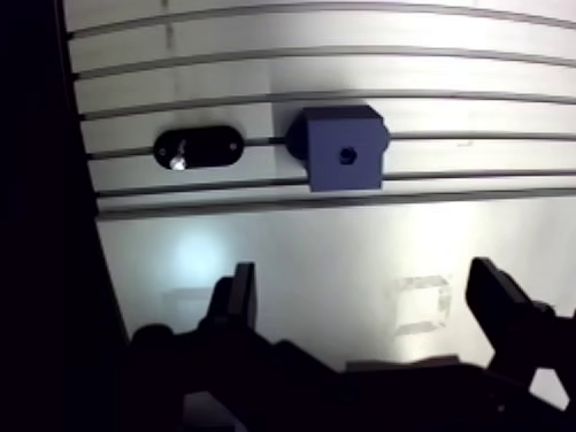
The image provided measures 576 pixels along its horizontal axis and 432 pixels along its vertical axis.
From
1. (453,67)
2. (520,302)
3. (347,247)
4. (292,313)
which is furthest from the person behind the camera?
(292,313)

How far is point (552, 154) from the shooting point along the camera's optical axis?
50.7 centimetres

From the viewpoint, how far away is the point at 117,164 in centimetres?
50.1

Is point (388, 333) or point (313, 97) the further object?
point (388, 333)

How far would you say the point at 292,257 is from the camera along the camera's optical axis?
546mm

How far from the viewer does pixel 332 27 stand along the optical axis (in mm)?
442

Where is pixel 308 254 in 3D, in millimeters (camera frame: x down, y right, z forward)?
(48, 26, 546)

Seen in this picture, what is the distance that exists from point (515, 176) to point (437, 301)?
0.204 metres

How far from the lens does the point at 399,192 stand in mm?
527

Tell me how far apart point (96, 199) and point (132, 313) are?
0.552 feet

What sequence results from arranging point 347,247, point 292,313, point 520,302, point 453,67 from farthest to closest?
point 292,313, point 347,247, point 453,67, point 520,302

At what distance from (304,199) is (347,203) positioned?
0.052 m

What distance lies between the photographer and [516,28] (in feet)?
1.441

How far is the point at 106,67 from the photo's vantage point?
457 mm

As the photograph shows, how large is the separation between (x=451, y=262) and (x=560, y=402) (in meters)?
0.476

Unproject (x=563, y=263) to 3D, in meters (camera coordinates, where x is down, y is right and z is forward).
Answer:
(0.070, 0.413, 0.565)

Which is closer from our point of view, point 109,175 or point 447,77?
point 447,77

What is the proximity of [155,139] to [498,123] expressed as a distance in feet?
1.350

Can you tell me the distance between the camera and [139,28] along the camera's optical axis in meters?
0.434

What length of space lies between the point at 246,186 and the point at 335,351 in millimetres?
276

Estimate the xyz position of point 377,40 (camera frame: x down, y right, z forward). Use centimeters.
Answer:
(-19.2, 9.8, 44.9)

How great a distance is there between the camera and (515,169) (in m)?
0.515
